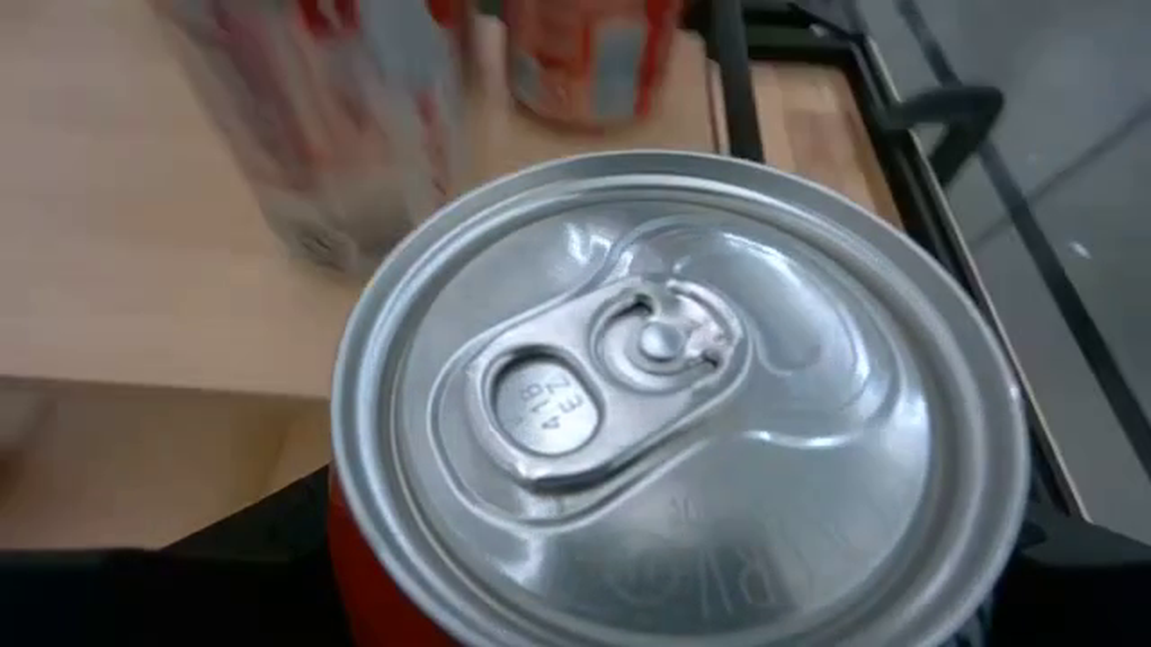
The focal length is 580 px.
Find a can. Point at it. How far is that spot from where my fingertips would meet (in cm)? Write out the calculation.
Where the fingertips would meet: pixel (627, 424), depth ≈ 10.9 cm
Can: pixel (680, 432), depth ≈ 6.3 cm
Ahead = object depth − fingertip depth = 6.3 − 10.9 = -4.6 cm
Right of the fingertips ≈ 0.1 cm
Down from the fingertips ≈ -0.7 cm
Distance = √(ahead² + right² + down²) = √((-4.6)² + 0.1² + (-0.7)²) = 4.7 cm
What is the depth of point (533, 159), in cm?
22.2
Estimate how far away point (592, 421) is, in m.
0.064
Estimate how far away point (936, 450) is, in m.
0.062
